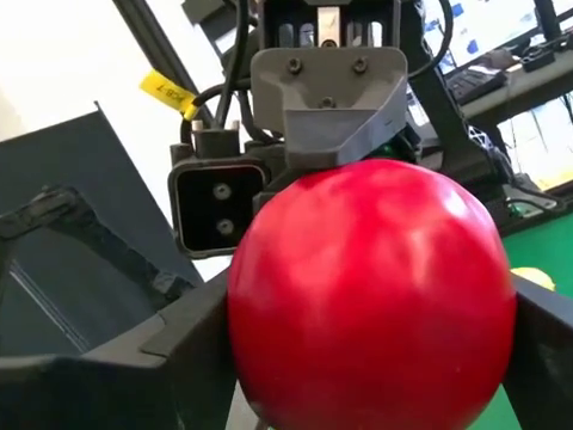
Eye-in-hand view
Operator: How far are the pincers' tips from the yellow tag? (Unit: inches) Leave out the unit.
Robot: 7.5
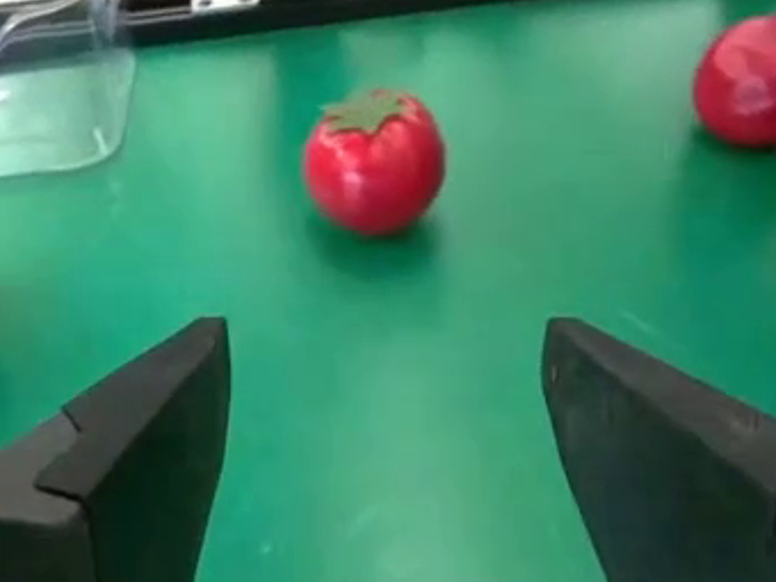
Operator: How far are the pincers' tips from the small red strawberry-like fruit? (Unit: inches) Leave out the unit.
Robot: 9.0
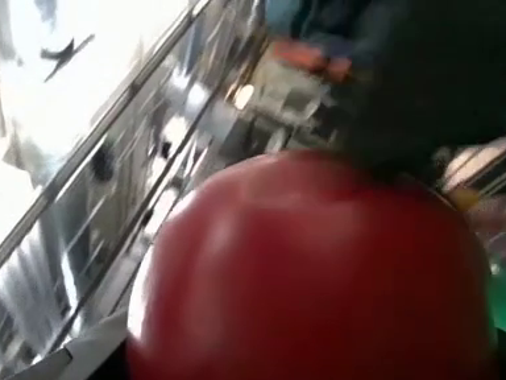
Operator: How far are the pincers' tips from the fruit @ (312, 304)? (Unit: inches) Leave out the unit.
Robot: 2.1
